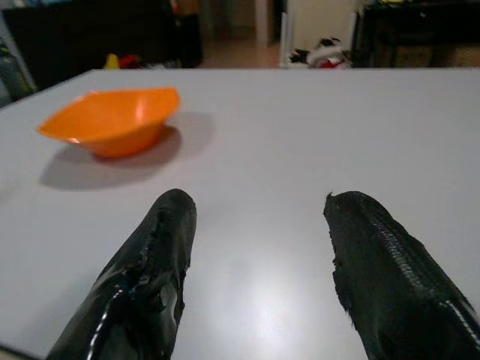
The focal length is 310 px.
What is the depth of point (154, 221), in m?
0.075
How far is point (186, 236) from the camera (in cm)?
8.7
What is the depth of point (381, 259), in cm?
6.8
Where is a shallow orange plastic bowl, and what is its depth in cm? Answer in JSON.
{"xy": [117, 124], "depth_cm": 47.5}
